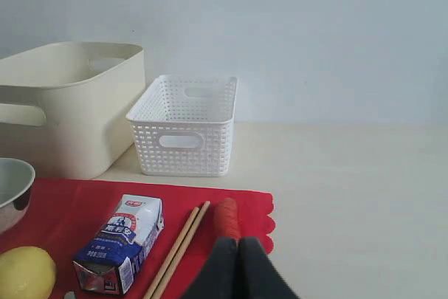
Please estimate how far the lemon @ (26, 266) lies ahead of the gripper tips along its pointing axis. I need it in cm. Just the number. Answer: 16.4
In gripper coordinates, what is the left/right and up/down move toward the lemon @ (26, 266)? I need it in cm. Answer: left by 17.7, down by 11.8
